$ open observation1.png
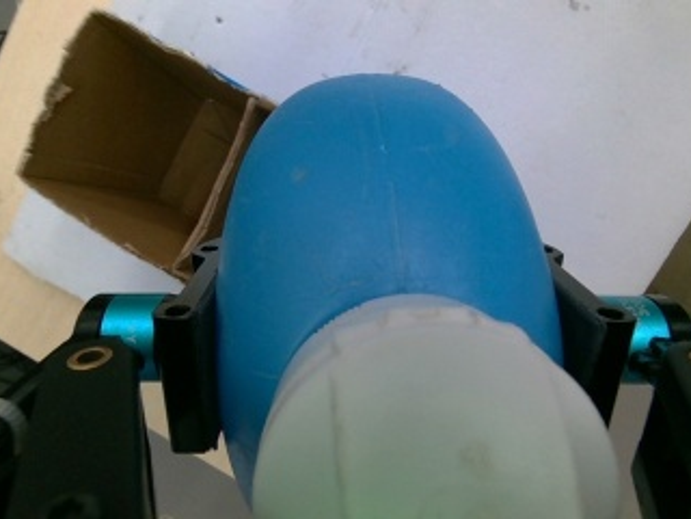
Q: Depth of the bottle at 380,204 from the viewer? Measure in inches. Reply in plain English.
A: The depth of the bottle at 380,204 is 3.2 in.
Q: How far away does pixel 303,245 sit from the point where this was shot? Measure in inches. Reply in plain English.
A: Pixel 303,245 appears at a camera distance of 3.1 in.
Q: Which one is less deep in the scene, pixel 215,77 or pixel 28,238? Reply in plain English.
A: Checking pixel 215,77 against pixel 28,238, the one with less depth is pixel 215,77.
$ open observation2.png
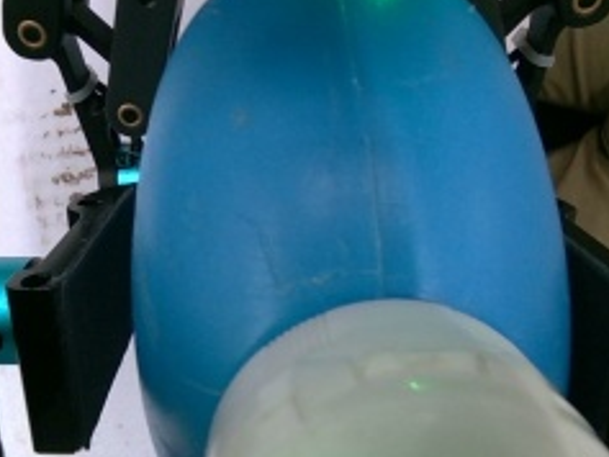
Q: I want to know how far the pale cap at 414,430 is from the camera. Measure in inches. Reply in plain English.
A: Judging by eye, the pale cap at 414,430 is 2.0 in from the camera.
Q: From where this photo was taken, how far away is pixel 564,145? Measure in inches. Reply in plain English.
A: The distance from the camera to pixel 564,145 is 20.1 in.
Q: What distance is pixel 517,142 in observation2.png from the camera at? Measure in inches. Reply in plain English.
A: Pixel 517,142 in observation2.png lies at roughly 3.0 in from the camera.
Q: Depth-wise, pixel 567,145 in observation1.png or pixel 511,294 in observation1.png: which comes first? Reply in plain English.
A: In the comparison between pixel 567,145 in observation1.png and pixel 511,294 in observation1.png, the closer to the camera is pixel 511,294 in observation1.png.
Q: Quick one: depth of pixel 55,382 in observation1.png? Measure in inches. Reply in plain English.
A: Relative to the camera, pixel 55,382 in observation1.png sits at a depth of 2.6 in.
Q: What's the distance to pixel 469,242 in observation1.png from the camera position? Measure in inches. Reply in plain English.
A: The camera is separated from pixel 469,242 in observation1.png by 3.2 in.
